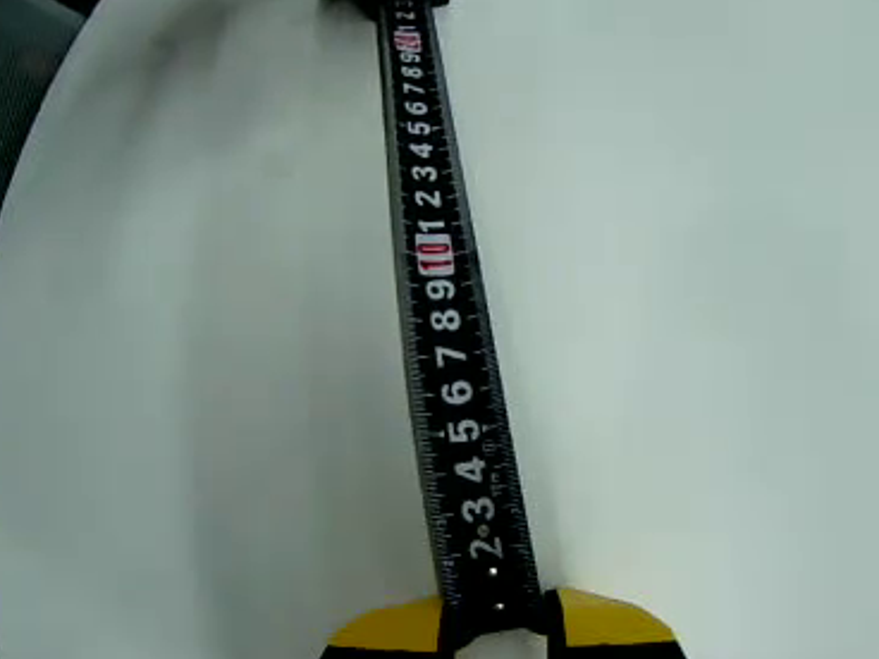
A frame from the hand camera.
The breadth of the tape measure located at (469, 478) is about 21 mm.
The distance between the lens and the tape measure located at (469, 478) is 115 mm.
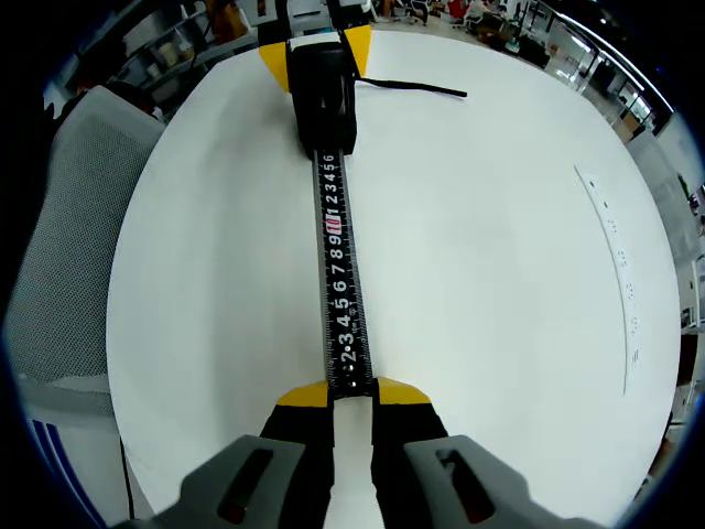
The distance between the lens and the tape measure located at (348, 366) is 117 mm.
